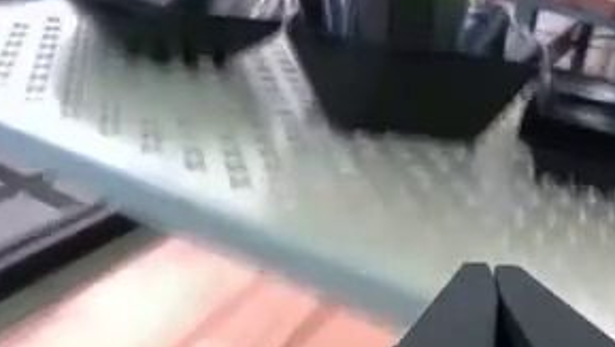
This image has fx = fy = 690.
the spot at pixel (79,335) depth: 37.7 cm
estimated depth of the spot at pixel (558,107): 25.4 cm
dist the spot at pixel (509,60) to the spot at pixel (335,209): 9.2 cm
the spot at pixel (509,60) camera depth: 24.1 cm
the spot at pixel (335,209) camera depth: 20.0 cm
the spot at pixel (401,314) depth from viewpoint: 16.6 cm
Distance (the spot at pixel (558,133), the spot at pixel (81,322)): 26.9 cm
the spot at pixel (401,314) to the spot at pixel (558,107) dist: 12.9 cm
